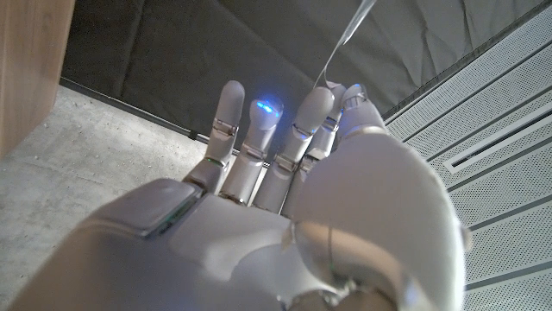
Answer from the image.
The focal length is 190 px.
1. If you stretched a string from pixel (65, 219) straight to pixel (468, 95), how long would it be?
1831 mm
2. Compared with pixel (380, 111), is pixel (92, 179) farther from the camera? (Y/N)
N
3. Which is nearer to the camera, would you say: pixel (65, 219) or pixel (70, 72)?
pixel (65, 219)
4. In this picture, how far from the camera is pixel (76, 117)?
523 mm
